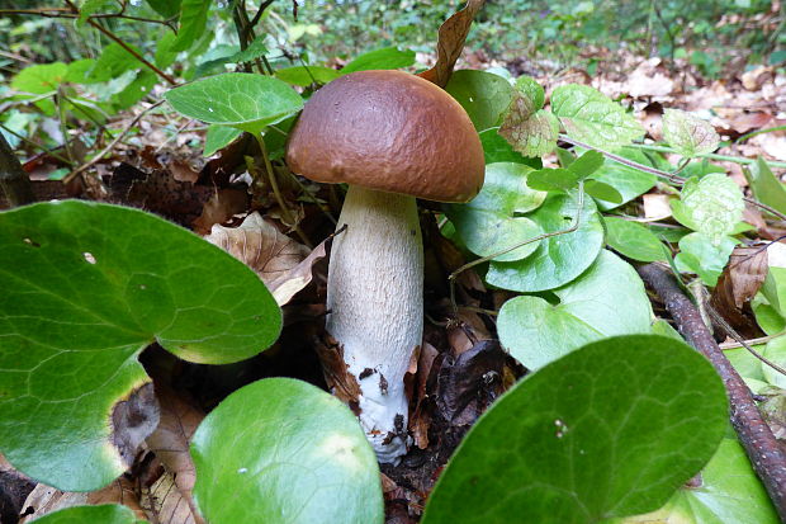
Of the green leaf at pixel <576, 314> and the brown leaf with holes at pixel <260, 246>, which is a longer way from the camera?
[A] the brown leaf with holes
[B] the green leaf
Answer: A
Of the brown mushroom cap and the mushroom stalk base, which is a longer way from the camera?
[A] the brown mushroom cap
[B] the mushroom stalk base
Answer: B
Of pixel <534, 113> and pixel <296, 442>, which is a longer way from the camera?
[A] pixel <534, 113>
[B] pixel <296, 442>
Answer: A
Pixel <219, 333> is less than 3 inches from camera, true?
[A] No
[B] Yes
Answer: A
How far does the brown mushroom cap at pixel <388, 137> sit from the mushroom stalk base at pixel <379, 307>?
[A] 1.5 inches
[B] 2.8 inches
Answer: B
